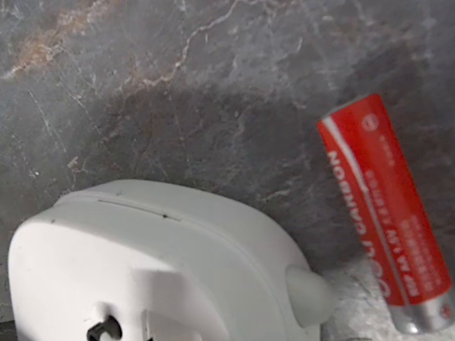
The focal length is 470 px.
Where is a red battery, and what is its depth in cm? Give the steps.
Pixel: (366, 157)
Edge pixels: (345, 105), (433, 330)
Span in pixels = sqrt((433 - 345)^2 + (330 - 105)^2) = 242 px
Physical span: about 4.7 cm
Distance from the camera = focal length * physical span / span in pixels = 470 * 4.7 / 242 = 9.1 cm
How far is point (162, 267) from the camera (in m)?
0.106
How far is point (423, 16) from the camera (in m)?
0.093
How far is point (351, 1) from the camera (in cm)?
10.0
